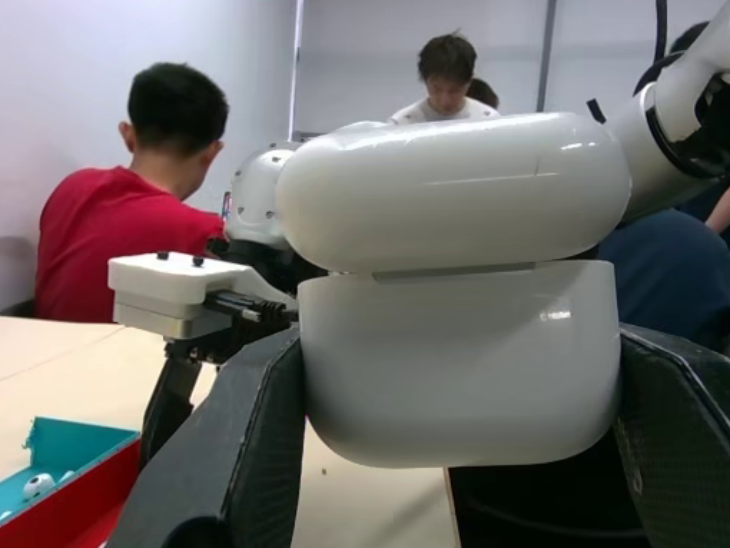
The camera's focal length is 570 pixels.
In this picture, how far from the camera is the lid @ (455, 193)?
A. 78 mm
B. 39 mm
A
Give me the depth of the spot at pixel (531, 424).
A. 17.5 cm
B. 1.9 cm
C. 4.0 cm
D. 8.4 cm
D
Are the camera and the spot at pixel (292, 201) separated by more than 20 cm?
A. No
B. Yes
A
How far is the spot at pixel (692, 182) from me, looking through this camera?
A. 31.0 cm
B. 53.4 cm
A
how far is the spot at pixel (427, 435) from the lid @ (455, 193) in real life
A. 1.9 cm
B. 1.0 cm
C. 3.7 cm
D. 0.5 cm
C
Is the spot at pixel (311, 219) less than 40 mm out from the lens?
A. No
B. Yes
A
